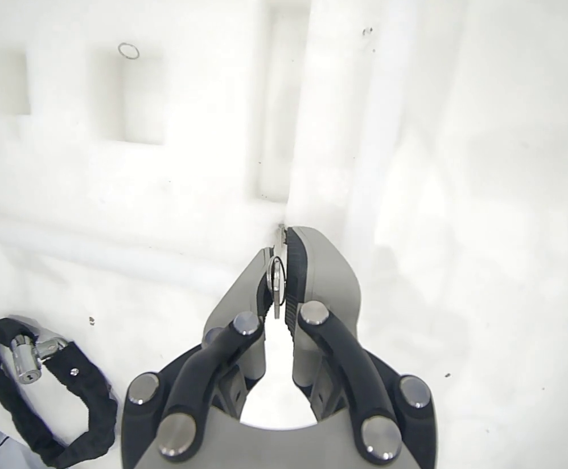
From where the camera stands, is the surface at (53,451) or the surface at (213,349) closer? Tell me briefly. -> Should be the surface at (213,349).
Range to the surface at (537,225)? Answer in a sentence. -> I'd say 14.7 centimetres.
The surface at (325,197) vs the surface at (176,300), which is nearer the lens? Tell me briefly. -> The surface at (325,197), by the look of it.
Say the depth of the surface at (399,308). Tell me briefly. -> Estimated at 17.9 centimetres.
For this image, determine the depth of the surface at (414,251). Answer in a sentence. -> I'd estimate 16.7 centimetres.
